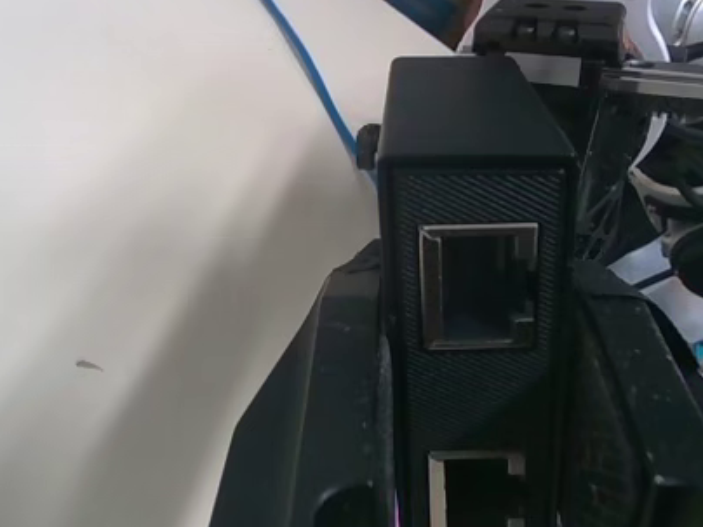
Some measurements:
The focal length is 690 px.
**depth of the spot at pixel (94, 449)**
About 20.1 cm.

**Report the depth value at the spot at pixel (110, 298).**
About 23.9 cm.

**Need depth of the spot at pixel (491, 350) from the camera.**
About 7.6 cm.

**Work out how far the spot at pixel (642, 333) is from the camera's viewpoint.**
About 7.2 cm.

**Check whether the spot at pixel (241, 7) lies at a greater depth than the spot at pixel (549, 360). Write 1 for yes and 0 for no.**
1

